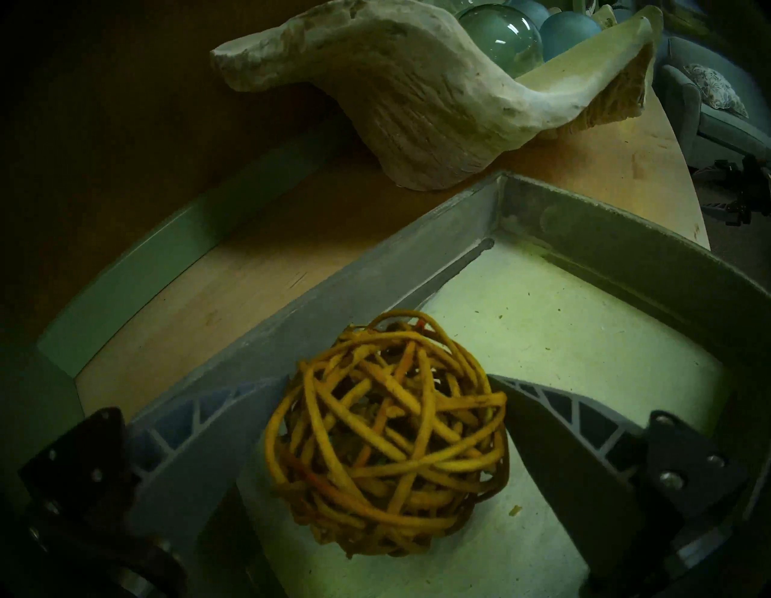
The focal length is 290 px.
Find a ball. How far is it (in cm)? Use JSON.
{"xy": [389, 434], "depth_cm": 7.8}
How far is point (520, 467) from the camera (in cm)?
11.8
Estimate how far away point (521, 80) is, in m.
0.19
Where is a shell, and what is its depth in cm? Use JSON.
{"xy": [396, 84], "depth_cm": 15.5}
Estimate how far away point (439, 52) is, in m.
0.12
